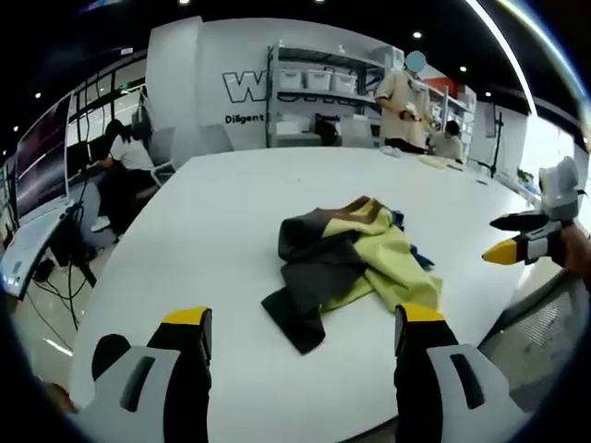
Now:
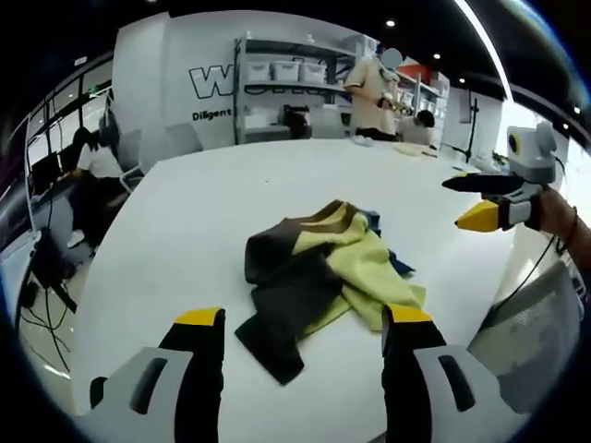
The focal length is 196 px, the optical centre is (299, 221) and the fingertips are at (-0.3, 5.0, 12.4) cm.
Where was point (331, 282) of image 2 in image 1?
[356, 264]
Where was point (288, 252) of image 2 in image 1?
[318, 235]
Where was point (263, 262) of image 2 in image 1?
[296, 241]
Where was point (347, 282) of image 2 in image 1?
[371, 266]
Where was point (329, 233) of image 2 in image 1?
[356, 222]
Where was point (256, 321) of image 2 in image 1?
[283, 294]
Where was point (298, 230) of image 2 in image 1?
[329, 218]
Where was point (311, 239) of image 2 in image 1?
[340, 225]
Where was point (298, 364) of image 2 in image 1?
[320, 334]
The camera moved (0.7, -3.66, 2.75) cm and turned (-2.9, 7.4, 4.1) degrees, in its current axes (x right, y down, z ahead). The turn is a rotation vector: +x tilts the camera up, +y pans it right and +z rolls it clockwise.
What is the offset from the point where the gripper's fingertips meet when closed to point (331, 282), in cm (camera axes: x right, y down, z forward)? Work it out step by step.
Same point in image 1: (356, 264)
Lens distortion: small
With the camera's turn undone = (356, 264) rotated by (2.9, -7.4, -4.1) degrees = (331, 249)
Parallax in y = 249 - 282 = -33 px
Pixels from centre = 249 - 221 = 28 px
Depth = (focal length * move down - pixels from centre * move ahead) / parallax = (196 * (-3.66) - 28 * 2.75) / (-33) = (-717.36 - 77) / (-33) = -794.36 / (-33) = 24.1 cm
Right of the camera ≈ 4.0 cm
Down from the camera ≈ 7.8 cm
From the fingertips = (right, down, depth) - fingertips = (4.0, 7.8, 24.1) - (-0.3, 5.0, 12.4) = (4.3, 2.8, 11.7) cm
Would the fingertips close on that exact spot? no
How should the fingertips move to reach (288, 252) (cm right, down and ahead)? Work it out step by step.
Same point in image 1: (318, 235)
Lens distortion: small
With the camera's turn undone = (318, 235) rotated by (2.9, -7.4, -4.1) degrees = (293, 225)
Parallax in y = 225 - 252 = -27 px
Pixels from centre = 225 - 221 = 4 px
Depth = (focal length * move down - pixels from centre * move ahead) / parallax = (196 * (-3.66) - 4 * 2.75) / (-27) = (-717.36 - 11) / (-27) = -728.36 / (-27) = 27.0 cm
Right of the camera = (x - centre x) * depth / focal length = (288 - 299) * 27.0 / 196 = -1.5 cm
Down from the camera = (y - centre y) * depth / focal length = (252 - 221) * 27.0 / 196 = 4.3 cm
From the fingertips = (right, down, depth) - fingertips = (-1.5, 4.3, 27.0) - (-0.3, 5.0, 12.4) = (-1.2, -0.7, 14.6) cm
Would the fingertips close on that exact spot? no
